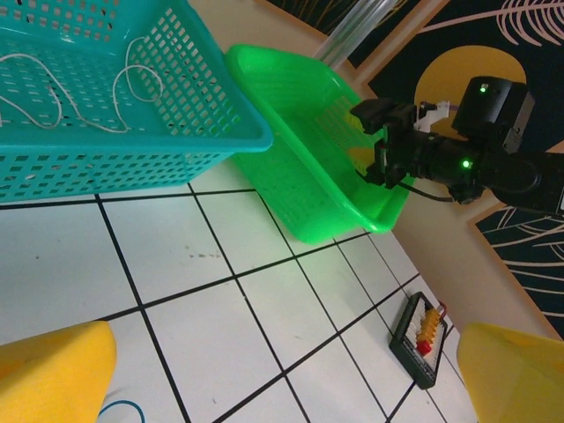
**From the gripper, is the teal basket @ <203, 121> toward the right or left edge of the image?
[1] left
[2] right**
1

**Does a move to the right take the gripper away from the green basket @ <306, 178>?
[1] Yes
[2] No**
2

**Does a forward translation of 0.2 m leave the gripper's fingertips short of the point level with the teal basket @ <203, 121>?
[1] Yes
[2] No**
1

